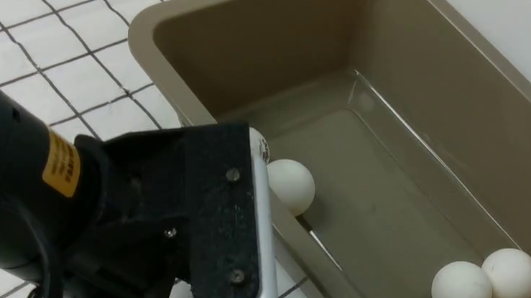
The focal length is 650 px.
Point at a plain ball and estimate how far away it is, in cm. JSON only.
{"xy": [463, 291], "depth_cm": 41.8}
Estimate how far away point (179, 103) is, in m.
0.37
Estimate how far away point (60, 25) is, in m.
0.49
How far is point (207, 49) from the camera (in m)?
0.44
